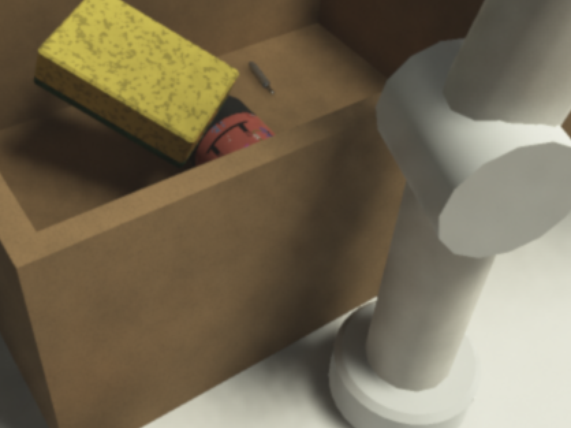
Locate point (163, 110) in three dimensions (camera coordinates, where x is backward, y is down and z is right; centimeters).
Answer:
(-48.9, -6.6, -7.8)

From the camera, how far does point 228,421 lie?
45.1 cm

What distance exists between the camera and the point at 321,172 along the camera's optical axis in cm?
38.8

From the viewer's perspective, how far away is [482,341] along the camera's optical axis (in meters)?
0.504

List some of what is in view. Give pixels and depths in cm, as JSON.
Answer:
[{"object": "sponge", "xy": [134, 77], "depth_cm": 49.3}]

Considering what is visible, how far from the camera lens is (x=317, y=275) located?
1.489ft

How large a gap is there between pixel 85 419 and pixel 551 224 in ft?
0.821

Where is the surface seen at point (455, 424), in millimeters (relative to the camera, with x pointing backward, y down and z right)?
(-442, 118, 96)

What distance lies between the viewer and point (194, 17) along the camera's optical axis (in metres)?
0.650

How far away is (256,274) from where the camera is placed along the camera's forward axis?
0.412 metres

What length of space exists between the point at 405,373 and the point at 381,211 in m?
0.093

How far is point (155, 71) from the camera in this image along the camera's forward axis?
0.501m

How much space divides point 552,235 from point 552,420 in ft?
0.508

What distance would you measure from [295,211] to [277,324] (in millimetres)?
96

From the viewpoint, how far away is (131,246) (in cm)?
33.6
